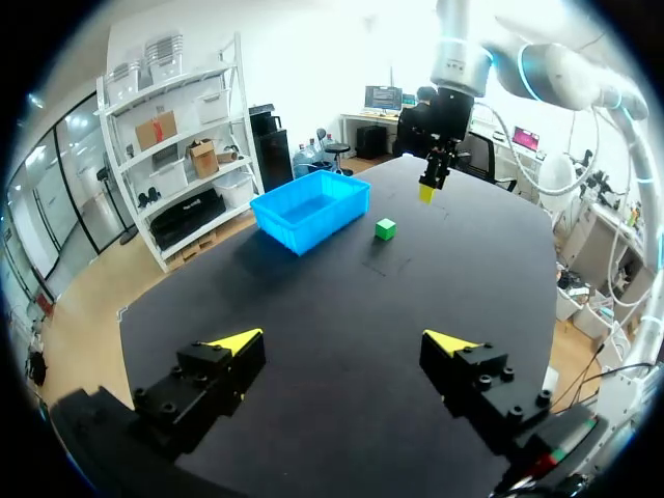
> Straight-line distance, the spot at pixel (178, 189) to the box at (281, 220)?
Approximately 141 cm
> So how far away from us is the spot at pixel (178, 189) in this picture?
Approximately 121 cm
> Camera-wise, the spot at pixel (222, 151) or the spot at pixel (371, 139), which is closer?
The spot at pixel (222, 151)
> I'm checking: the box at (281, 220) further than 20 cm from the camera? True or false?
True
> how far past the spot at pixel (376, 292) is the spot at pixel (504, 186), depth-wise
Approximately 100 cm
